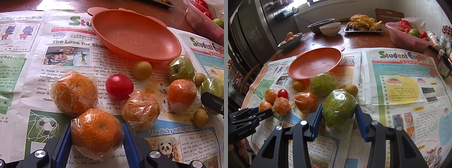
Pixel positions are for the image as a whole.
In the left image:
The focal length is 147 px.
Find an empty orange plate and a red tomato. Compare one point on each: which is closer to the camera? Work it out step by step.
Empty orange plate: at (134, 35), depth: about 24.1 cm
Red tomato: at (119, 86), depth: about 14.6 cm
Depths: 14.6 < 24.1
Answer: red tomato
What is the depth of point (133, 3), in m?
0.36
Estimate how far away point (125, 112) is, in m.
0.14
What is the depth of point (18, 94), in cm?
14.4
